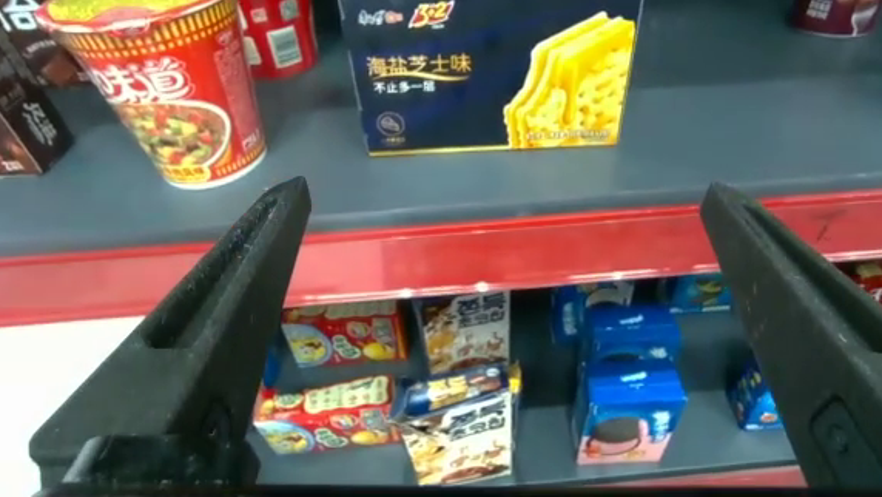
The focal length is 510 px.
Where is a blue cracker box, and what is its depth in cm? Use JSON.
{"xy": [488, 56], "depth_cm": 28.2}
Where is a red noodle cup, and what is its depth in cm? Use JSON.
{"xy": [158, 73], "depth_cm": 25.5}
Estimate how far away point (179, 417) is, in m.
0.069
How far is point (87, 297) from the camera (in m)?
0.284
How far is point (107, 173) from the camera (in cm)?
32.3
